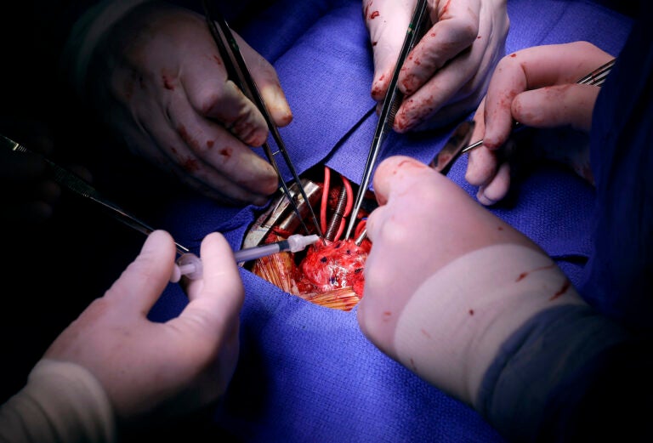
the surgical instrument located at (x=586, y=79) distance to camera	273 mm
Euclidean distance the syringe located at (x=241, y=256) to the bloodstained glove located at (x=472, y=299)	135 mm
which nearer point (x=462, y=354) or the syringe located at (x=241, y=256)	point (x=462, y=354)
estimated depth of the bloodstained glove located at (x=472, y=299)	188 mm
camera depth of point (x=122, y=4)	290 mm
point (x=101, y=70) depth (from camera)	289 mm
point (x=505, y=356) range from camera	174 mm
